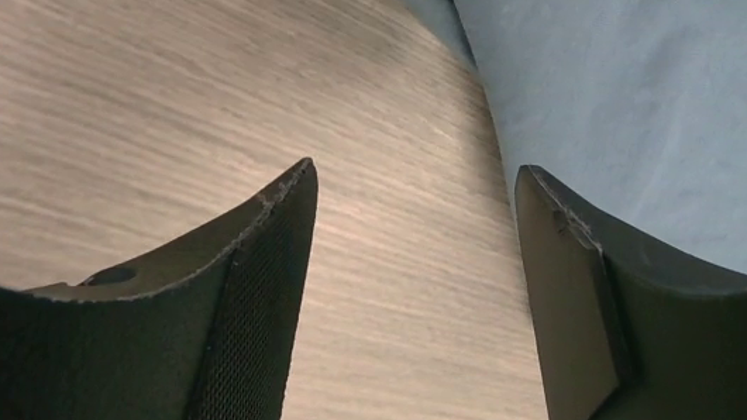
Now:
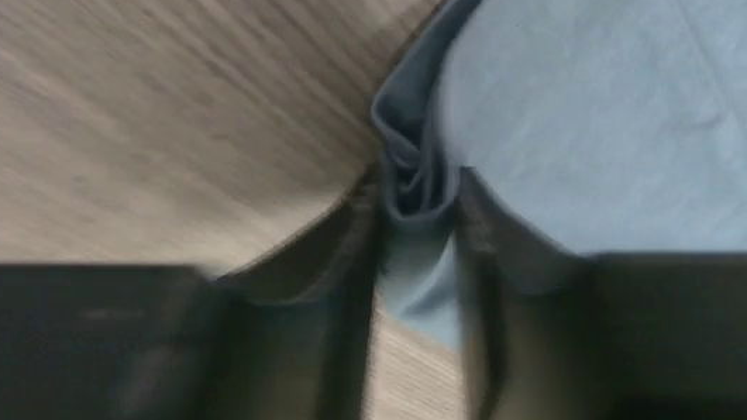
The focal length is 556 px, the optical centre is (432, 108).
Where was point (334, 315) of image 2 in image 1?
on the gripper
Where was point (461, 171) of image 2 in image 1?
moved
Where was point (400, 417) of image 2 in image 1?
[437, 116]
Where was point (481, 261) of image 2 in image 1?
on the gripper
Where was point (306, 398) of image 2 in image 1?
on the gripper
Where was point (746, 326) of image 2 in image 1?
on the gripper
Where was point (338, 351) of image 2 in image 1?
on the gripper
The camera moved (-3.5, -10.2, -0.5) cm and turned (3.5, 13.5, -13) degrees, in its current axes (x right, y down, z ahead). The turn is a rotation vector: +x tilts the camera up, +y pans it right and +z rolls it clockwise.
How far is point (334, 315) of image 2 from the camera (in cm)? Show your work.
Same point in image 1: it moves with the camera, so can't triangulate
Estimated depth: about 7.3 cm
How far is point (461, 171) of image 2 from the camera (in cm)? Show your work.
Same point in image 1: it moved, so can't triangulate
Estimated depth: about 13.8 cm
